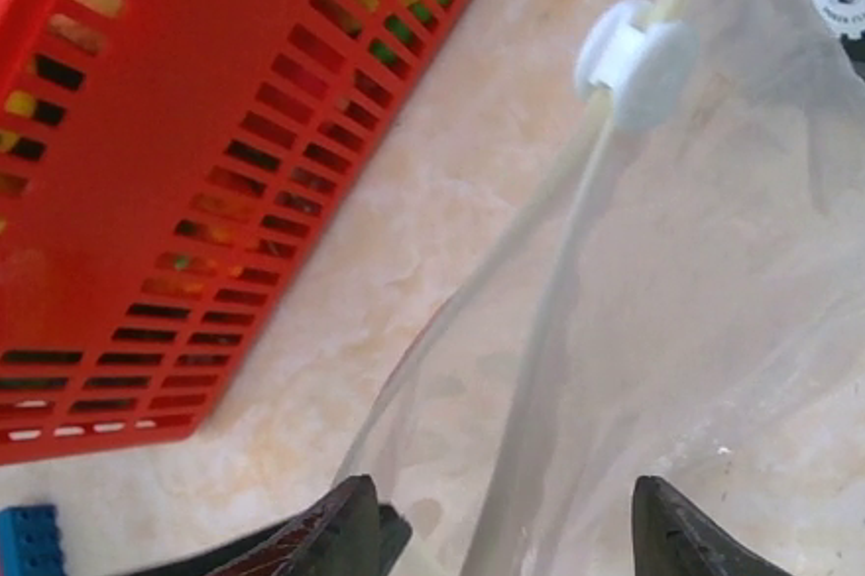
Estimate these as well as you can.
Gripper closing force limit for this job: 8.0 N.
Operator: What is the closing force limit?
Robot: 8.0 N
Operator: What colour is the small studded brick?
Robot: The small studded brick is blue.
Operator: Could you work out how far sideways the hand has to go to line up with the basket near 185,134?
Robot: Roughly 144 millimeters to the left for the basket near 185,134.
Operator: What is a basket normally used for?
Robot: A basket is normally used for holding and carrying things.
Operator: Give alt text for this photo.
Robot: A slotted plastic basket and a clear plastic bag with a drawstring lie on a pale marbled surface, with dark gripper fingers at the bottom edge.
